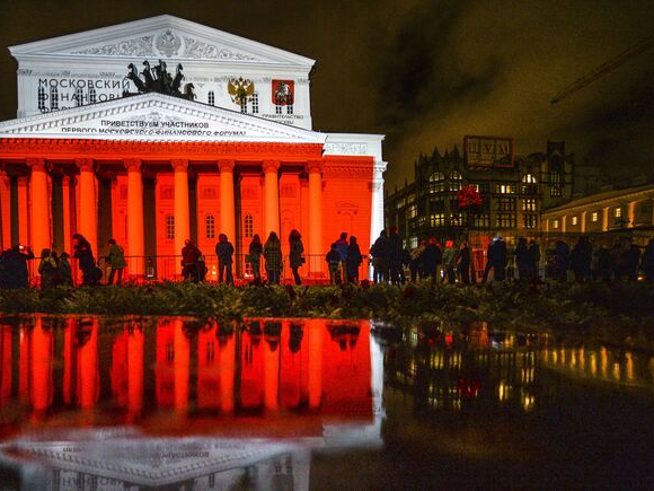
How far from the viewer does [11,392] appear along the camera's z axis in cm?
370

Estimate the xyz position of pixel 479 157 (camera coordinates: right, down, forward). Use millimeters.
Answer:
(10267, -5966, 29648)

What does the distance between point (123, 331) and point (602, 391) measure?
674 cm

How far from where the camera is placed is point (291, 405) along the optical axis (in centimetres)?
345

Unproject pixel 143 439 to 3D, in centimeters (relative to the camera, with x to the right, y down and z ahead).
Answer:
(-122, 128, 273)

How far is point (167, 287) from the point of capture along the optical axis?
474 inches

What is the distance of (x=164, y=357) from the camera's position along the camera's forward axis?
513 centimetres

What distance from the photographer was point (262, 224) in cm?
3258

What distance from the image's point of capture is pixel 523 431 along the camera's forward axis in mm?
2987

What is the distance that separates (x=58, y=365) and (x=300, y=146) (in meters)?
24.3

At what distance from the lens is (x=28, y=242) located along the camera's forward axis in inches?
1105

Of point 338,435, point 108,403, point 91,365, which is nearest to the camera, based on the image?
point 338,435

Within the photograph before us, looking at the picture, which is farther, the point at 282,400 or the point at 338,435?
the point at 282,400

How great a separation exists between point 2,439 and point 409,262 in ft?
50.1

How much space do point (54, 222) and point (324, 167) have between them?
20.3 meters

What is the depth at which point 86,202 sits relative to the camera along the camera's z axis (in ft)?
82.9

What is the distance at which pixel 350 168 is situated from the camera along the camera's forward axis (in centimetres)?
3320

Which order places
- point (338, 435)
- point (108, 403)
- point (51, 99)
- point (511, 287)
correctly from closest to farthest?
1. point (338, 435)
2. point (108, 403)
3. point (511, 287)
4. point (51, 99)

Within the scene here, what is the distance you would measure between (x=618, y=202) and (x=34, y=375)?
233 feet

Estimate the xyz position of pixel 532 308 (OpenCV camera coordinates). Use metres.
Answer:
(4.13, 1.28, 8.93)

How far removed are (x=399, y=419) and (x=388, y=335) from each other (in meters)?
3.78

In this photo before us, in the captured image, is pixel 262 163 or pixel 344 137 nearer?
pixel 262 163

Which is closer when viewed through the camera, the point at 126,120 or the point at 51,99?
the point at 126,120
